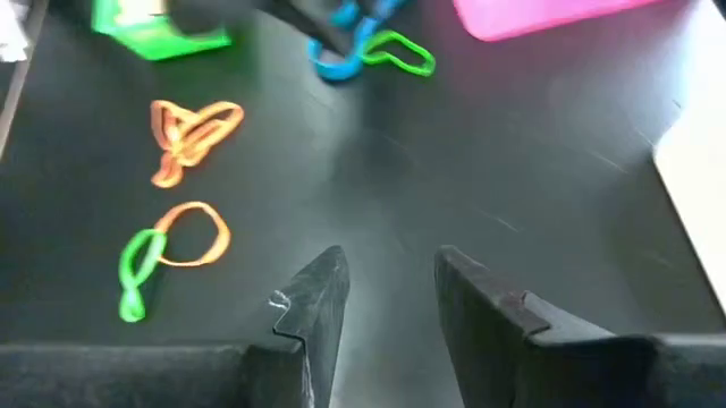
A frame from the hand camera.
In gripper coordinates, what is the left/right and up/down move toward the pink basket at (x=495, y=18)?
right by 11.5 centimetres, up by 9.5 centimetres
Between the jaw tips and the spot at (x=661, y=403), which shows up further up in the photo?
the jaw tips
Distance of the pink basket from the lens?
roughly 34.4 centimetres
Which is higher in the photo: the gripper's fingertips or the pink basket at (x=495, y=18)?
the pink basket at (x=495, y=18)
